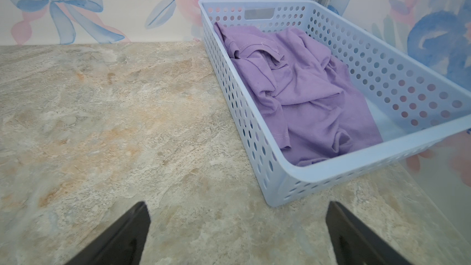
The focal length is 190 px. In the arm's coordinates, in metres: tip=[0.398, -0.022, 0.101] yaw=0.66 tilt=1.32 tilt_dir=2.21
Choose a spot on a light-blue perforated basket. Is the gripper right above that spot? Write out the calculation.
Light-blue perforated basket: at (423, 108)
Spot straight below the gripper: (232, 257)
Offset right in the image: about 0.241 m
Offset up in the image: about 0.144 m
Image right, in the arm's axes = (cos(yaw), sin(yaw)) = (cos(0.66), sin(0.66)) = (0.790, 0.613)
Image up, in the arm's axes = (-sin(yaw), cos(yaw)) = (-0.613, 0.790)
Move = offset right * image right + offset up * image up = 0.241 * (0.790, 0.613) + 0.144 * (-0.613, 0.790) = (0.102, 0.261) m
New position = tip + move = (0.398, -0.022) + (0.102, 0.261) = (0.500, 0.239) m
Distance to move = sqrt(0.102^2 + 0.261^2) = 0.280 m
Lined up (within 0.02 m)? 0.280 >= 0.02, so no
